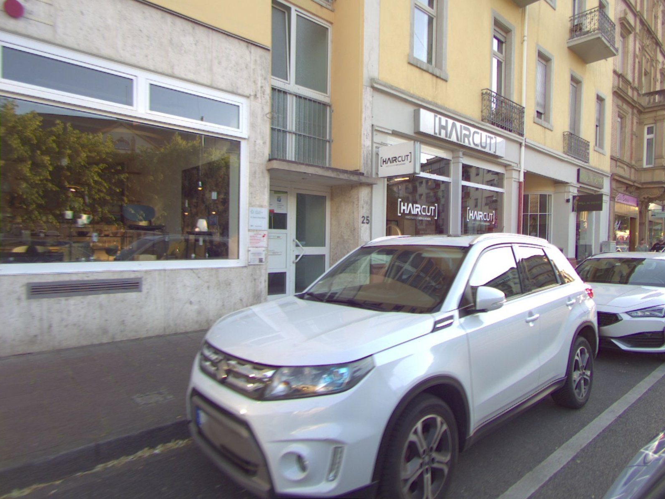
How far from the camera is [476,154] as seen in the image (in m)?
11.5

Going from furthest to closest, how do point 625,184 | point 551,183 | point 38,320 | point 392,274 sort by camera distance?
point 625,184 → point 551,183 → point 38,320 → point 392,274

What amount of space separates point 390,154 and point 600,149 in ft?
45.6

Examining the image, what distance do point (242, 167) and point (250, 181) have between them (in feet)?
0.78

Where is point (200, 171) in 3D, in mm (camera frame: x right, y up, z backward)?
(-2600, 1485, -8055)

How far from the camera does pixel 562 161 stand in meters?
15.1

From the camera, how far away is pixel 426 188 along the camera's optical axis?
55.6 ft

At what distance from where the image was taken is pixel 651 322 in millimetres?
5400

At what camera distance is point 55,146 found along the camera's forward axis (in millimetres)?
12314

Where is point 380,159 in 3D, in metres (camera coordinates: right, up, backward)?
(0.98, 1.78, -8.50)

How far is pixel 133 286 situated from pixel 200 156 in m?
3.40

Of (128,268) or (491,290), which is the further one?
(128,268)

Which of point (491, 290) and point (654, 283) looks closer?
point (491, 290)

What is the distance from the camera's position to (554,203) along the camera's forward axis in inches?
638

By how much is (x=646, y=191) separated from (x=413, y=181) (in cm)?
1395

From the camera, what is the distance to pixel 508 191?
1276cm

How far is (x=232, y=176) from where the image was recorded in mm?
6840

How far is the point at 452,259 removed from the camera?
10.9 ft

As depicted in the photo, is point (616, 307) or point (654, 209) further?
point (654, 209)

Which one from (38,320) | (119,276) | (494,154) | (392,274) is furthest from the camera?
(494,154)

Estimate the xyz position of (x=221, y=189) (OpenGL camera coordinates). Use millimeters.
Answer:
(-1993, 1038, -7359)

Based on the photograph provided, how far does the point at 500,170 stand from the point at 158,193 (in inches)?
391

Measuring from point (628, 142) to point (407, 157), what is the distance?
1824 cm
